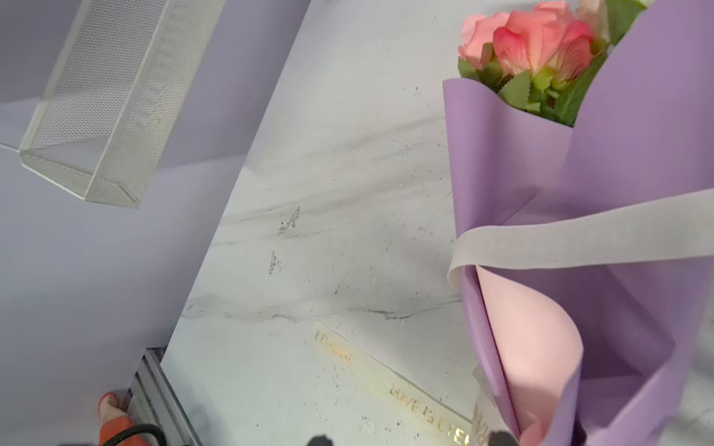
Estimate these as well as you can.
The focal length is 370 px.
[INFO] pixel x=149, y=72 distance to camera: 42.6 cm
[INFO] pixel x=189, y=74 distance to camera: 47.8 cm
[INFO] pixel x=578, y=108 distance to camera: 22.8 cm
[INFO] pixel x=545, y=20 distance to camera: 24.2 cm
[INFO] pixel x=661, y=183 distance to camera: 14.8 cm
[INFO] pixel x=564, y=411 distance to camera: 13.8 cm
